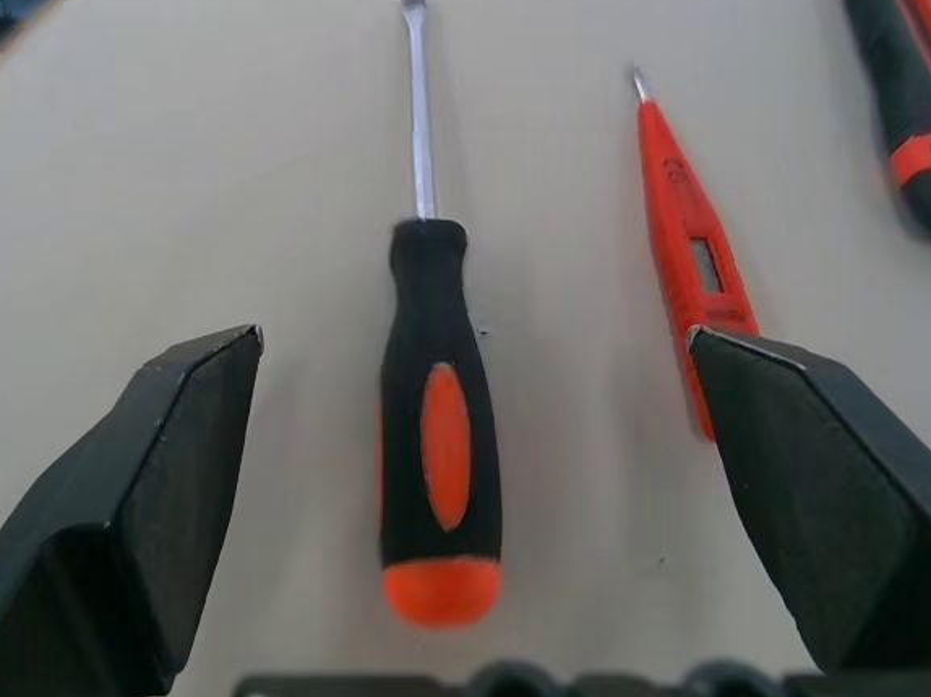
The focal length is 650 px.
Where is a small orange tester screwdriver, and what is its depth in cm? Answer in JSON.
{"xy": [698, 273], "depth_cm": 15.7}
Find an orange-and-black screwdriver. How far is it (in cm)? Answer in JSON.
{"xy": [438, 454], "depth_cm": 12.0}
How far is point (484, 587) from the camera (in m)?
0.114
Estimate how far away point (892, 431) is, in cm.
6.5
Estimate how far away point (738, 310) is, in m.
0.152
